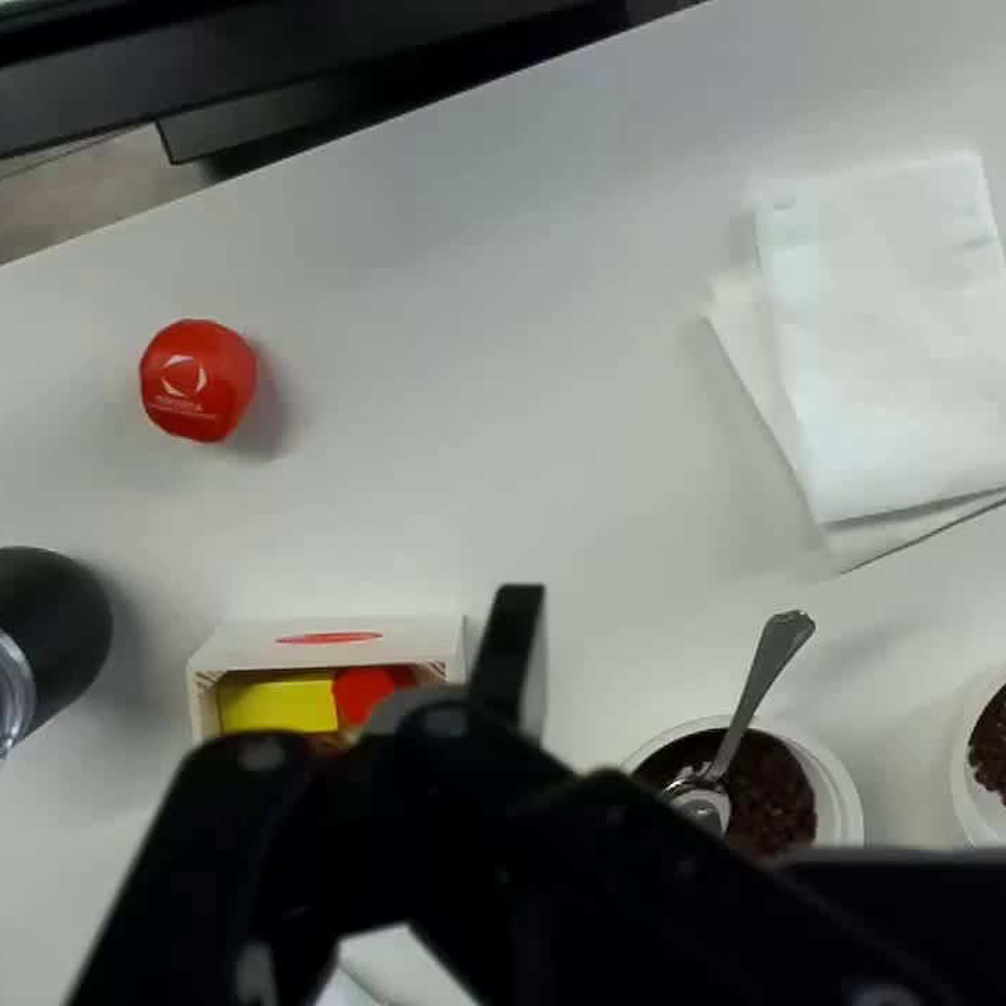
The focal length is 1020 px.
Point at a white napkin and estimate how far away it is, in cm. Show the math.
Location: (899, 343)
Edge pixels: (826, 173), (919, 539)
Size in the image = sqrt((919 - 826)^2 + (539 - 173)^2) = 378 px
Actual size: about 20.5 cm
Distance from the camera = focal length * actual size / size in the image = 1020 * 20.5 / 378 = 55.3 cm
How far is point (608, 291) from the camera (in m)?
0.540
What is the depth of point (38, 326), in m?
0.521
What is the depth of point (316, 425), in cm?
54.5
